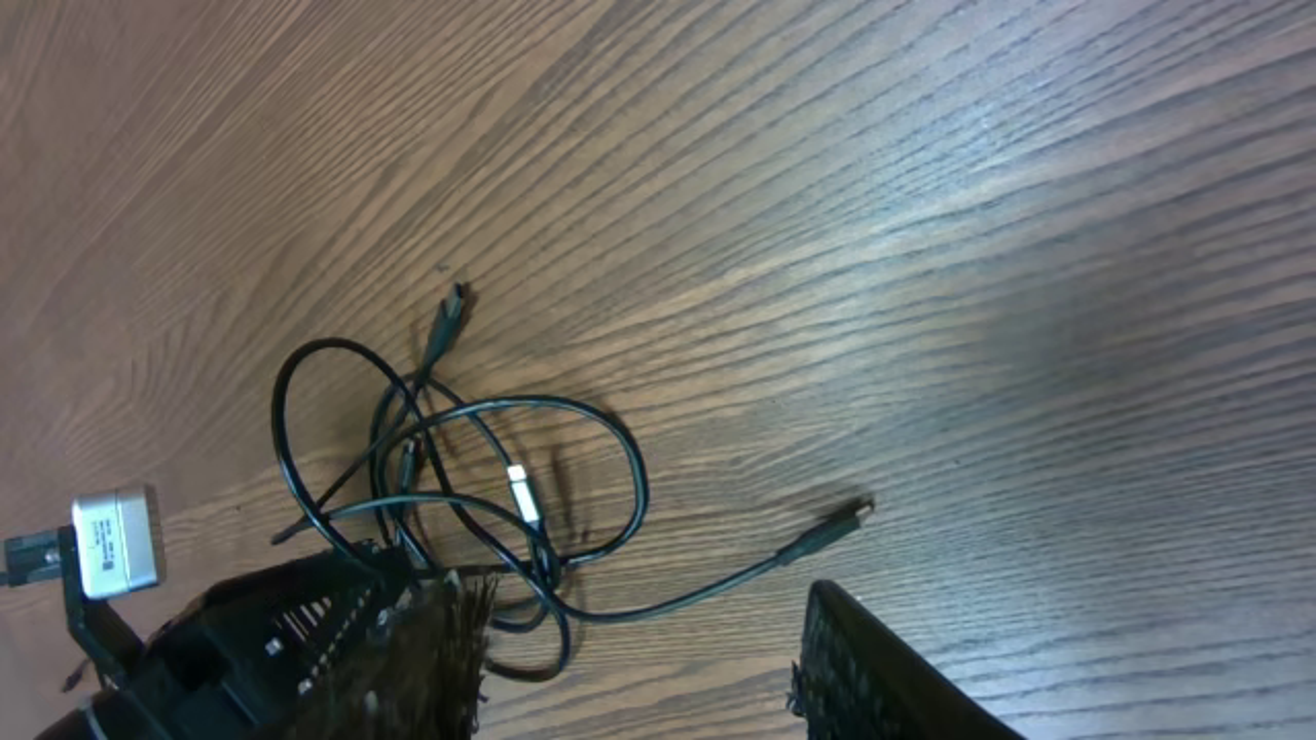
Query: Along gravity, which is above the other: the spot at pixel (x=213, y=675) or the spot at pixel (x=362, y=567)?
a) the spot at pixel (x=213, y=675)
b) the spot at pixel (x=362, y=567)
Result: a
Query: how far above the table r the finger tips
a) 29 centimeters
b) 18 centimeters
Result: b
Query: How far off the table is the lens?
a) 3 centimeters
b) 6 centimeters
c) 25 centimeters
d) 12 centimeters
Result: c
